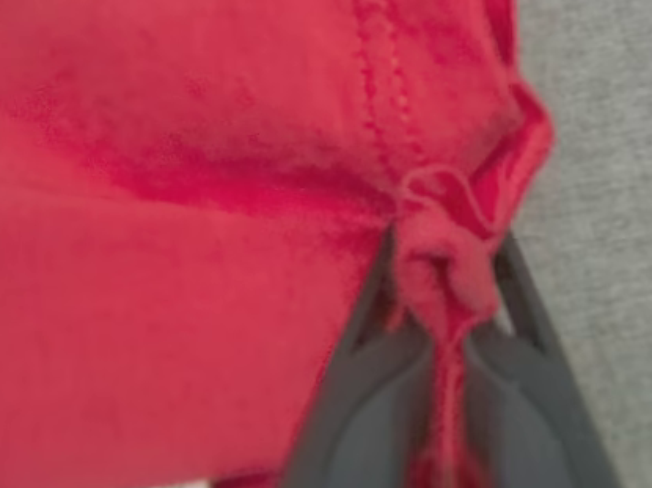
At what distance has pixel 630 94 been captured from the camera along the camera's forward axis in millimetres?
132

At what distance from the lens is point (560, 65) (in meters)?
0.136

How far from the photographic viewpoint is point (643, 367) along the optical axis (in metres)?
0.118

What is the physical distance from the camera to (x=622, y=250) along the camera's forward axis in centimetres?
12.4

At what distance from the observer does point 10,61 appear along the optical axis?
0.131 metres

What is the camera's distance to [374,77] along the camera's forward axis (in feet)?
0.353
